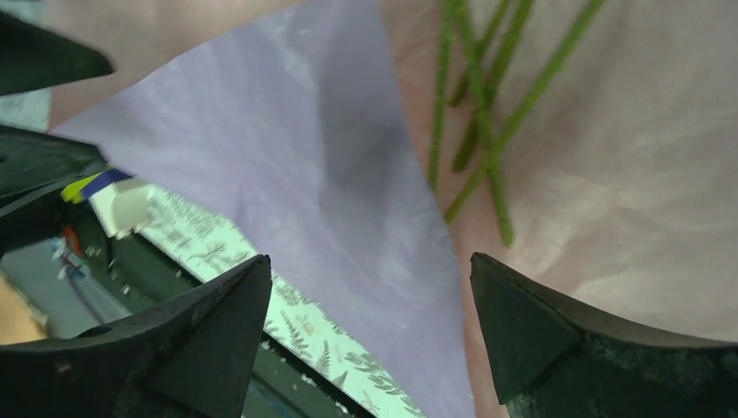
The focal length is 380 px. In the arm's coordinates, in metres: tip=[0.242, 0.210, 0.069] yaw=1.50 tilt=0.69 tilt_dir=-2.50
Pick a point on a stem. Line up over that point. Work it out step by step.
Stem: pixel (446, 32)
Where the gripper would land: (426, 211)
Error right in the image ≈ 0.007 m
Error up in the image ≈ 0.085 m
Image right, in the arm's axes = (cos(yaw), sin(yaw)) = (cos(1.50), sin(1.50)) = (0.071, 0.997)
Image up, in the arm's axes = (-sin(yaw), cos(yaw)) = (-0.997, 0.071)
Move = error right · image right + error up · image up = 0.007 · (0.071, 0.997) + 0.085 · (-0.997, 0.071) = (-0.084, 0.013) m
Target = tip + move = (0.242, 0.210) + (-0.084, 0.013) = (0.158, 0.223) m
Length of the move = √((-0.084)² + 0.013²) = 0.085 m
Lined up before moving (within 0.02 m)? 0.085 ≥ 0.02, so no
